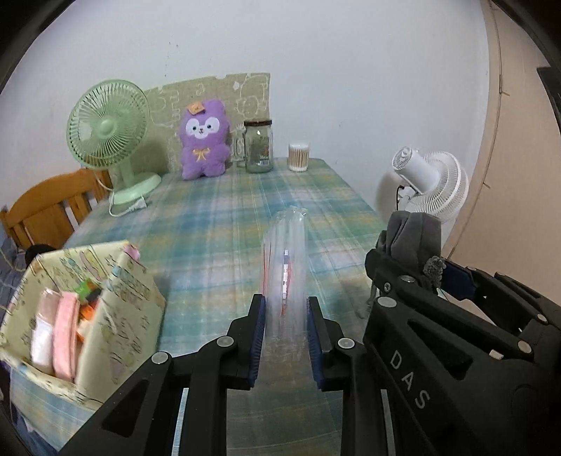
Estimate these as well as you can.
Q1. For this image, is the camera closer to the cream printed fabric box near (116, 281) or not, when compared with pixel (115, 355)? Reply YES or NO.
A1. NO

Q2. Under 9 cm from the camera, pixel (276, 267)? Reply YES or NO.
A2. NO

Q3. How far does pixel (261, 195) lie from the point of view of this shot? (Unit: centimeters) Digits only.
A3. 44.7

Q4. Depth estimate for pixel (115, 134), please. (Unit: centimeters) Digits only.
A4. 31.9

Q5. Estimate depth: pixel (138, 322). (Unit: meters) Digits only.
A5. 0.153

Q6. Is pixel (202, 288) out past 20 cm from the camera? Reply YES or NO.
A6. YES

